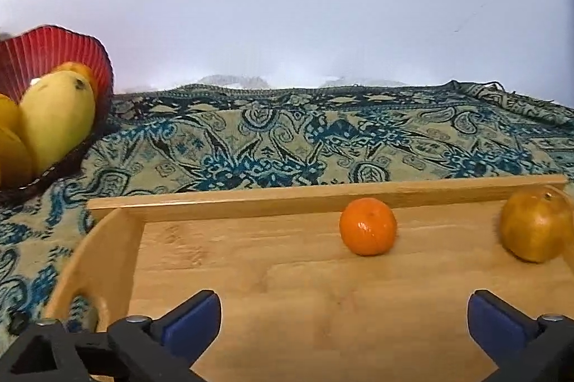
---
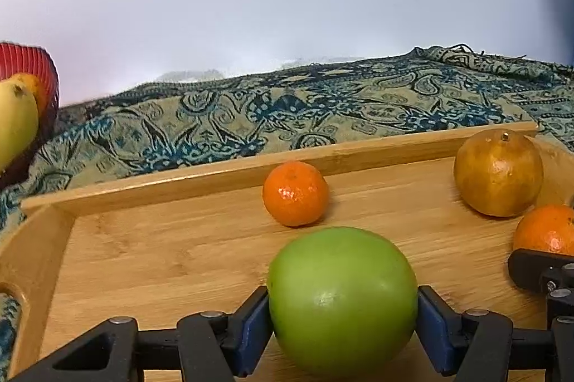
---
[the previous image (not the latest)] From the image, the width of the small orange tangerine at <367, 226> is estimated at 3.7 cm.
